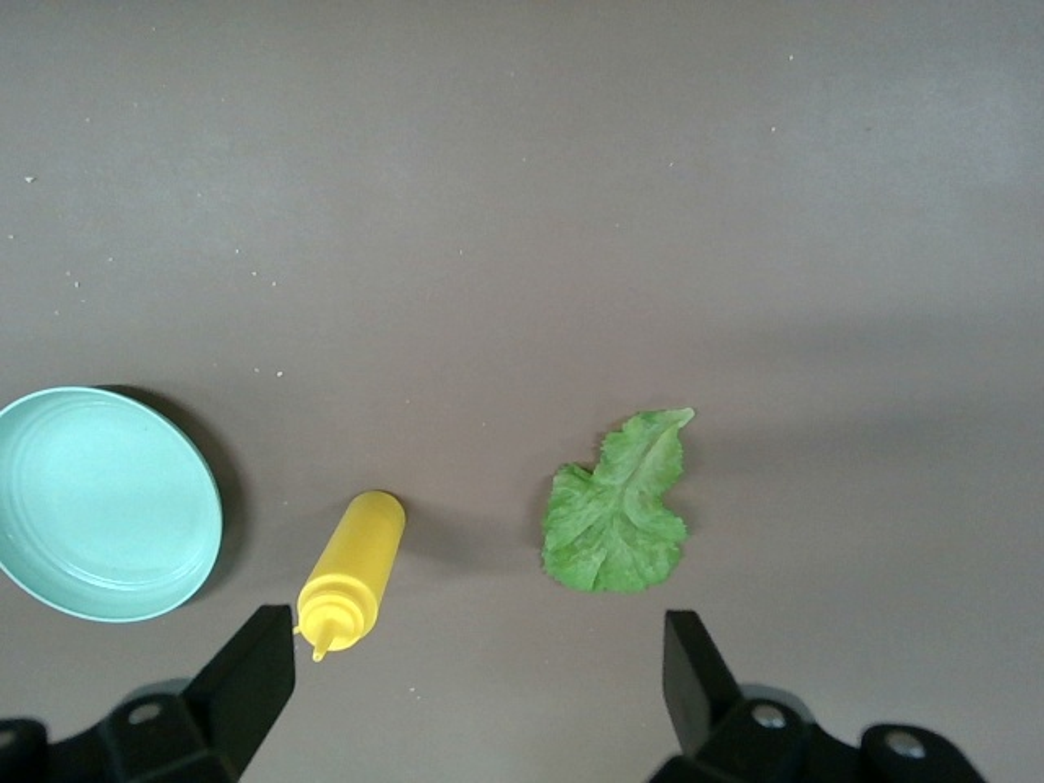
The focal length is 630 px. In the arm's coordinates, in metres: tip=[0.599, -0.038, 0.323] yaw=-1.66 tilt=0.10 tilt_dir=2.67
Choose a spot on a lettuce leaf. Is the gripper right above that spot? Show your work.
Lettuce leaf: pixel (614, 537)
Where the gripper would land: (523, 383)
Gap right in the image ≈ 0.069 m
Gap up in the image ≈ -0.123 m
Image right, in the arm's axes = (cos(yaw), sin(yaw)) = (cos(-1.66), sin(-1.66)) = (-0.089, -0.996)
Image up, in the arm's axes = (-sin(yaw), cos(yaw)) = (0.996, -0.089)
Move = gap right * image right + gap up * image up = 0.069 * (-0.089, -0.996) + (-0.123) * (0.996, -0.089) = (-0.129, -0.058) m
Target = tip + move = (0.599, -0.038) + (-0.129, -0.058) = (0.470, -0.096) m
Distance to move = sqrt((-0.129)^2 + (-0.058)^2) = 0.141 m
Lined up (within 0.02 m)? 0.141 >= 0.02, so no
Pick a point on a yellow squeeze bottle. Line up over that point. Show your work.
Yellow squeeze bottle: pixel (338, 602)
Where the gripper would land: (523, 383)
Gap right in the image ≈ -0.103 m
Gap up in the image ≈ -0.097 m
Image right, in the arm's axes = (cos(yaw), sin(yaw)) = (cos(-1.66), sin(-1.66)) = (-0.089, -0.996)
Image up, in the arm's axes = (-sin(yaw), cos(yaw)) = (0.996, -0.089)
Move = gap right * image right + gap up * image up = -0.103 * (-0.089, -0.996) + (-0.097) * (0.996, -0.089) = (-0.087, 0.111) m
Target = tip + move = (0.599, -0.038) + (-0.087, 0.111) = (0.512, 0.073) m
Distance to move = sqrt((-0.087)^2 + 0.111^2) = 0.141 m
Lined up before moving (within 0.02 m)? 0.141 >= 0.02, so no
